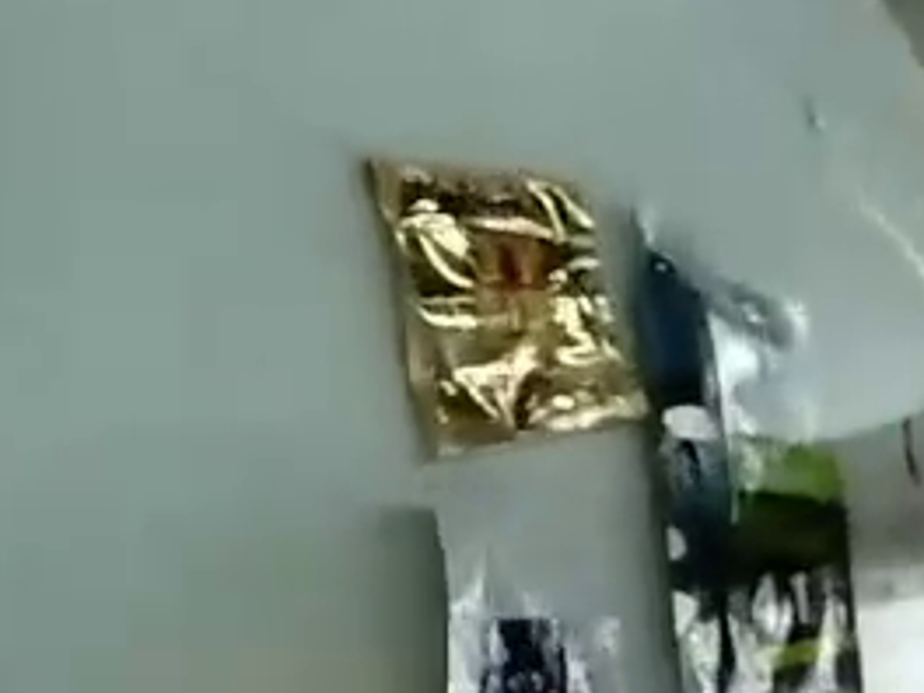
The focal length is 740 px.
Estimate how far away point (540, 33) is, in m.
0.192
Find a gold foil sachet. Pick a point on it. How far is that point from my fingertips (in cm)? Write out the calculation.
Where the fingertips would meet: at (481, 672), depth ≈ 12.4 cm
Gold foil sachet: at (505, 295), depth ≈ 15.3 cm
Ahead = object depth - fingertip depth = 15.3 - 12.4 = 2.9 cm
Right of the fingertips ≈ 0.5 cm
Down from the fingertips ≈ -6.9 cm
Distance = √(ahead² + right² + down²) = √(2.9² + 0.5² + (-6.9)²) = 7.5 cm
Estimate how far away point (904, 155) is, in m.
0.524
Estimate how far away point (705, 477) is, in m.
0.184
